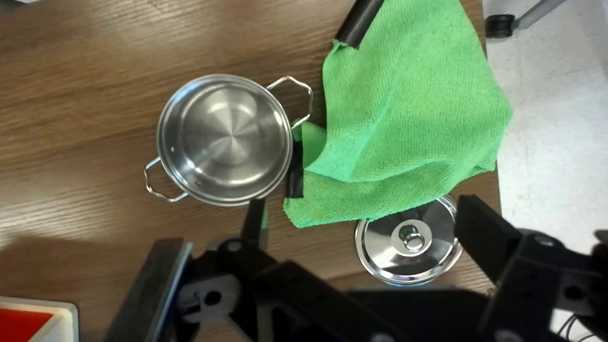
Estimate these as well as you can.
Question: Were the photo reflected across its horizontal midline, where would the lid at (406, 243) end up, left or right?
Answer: Right

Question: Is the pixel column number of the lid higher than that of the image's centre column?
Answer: Yes

